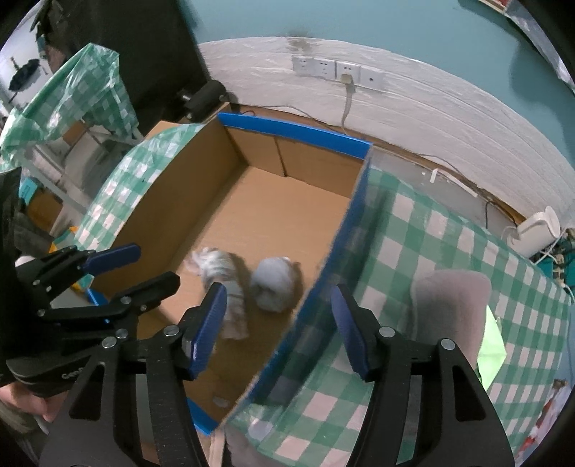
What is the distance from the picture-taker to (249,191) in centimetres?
34.8

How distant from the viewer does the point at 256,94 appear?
0.901 metres

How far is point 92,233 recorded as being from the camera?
38.4 cm

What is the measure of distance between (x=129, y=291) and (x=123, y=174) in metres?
0.457

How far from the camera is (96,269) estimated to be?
13.6 centimetres

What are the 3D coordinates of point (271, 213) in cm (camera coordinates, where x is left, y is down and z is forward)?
(0.9, -2.8, 32.3)

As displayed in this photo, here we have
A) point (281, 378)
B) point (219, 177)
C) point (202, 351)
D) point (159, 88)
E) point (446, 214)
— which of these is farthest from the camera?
point (159, 88)

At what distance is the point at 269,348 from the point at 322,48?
83.8 cm

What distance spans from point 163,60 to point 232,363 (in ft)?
3.585

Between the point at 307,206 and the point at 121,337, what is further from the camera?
the point at 307,206

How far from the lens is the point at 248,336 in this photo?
255 mm

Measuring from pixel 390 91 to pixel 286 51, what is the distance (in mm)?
399

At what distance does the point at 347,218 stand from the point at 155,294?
16.4 cm

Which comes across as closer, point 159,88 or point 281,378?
point 281,378

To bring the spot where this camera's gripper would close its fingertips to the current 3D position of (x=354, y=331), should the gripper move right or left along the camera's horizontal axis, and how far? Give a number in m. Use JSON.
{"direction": "right", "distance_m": 0.030}

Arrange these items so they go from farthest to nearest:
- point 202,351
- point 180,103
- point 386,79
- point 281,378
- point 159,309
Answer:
1. point 180,103
2. point 386,79
3. point 159,309
4. point 281,378
5. point 202,351

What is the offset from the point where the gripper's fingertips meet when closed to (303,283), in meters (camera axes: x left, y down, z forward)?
(-0.031, 0.026, 0.142)

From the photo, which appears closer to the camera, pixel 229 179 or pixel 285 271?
pixel 285 271

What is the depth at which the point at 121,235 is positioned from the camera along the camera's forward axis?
22.8 cm

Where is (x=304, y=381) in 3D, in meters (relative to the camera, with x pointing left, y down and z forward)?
(-0.030, 0.170, 0.213)

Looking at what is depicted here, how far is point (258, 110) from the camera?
0.983 m

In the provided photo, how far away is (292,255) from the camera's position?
0.289m

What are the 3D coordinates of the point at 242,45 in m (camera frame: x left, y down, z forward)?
(0.145, -0.767, 0.659)

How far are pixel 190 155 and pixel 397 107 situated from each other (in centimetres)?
70.8

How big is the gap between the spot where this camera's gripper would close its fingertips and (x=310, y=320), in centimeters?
14.0

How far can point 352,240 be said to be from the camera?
27.6cm

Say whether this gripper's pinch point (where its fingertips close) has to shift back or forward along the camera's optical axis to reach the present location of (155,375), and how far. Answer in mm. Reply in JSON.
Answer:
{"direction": "back", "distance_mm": 78}
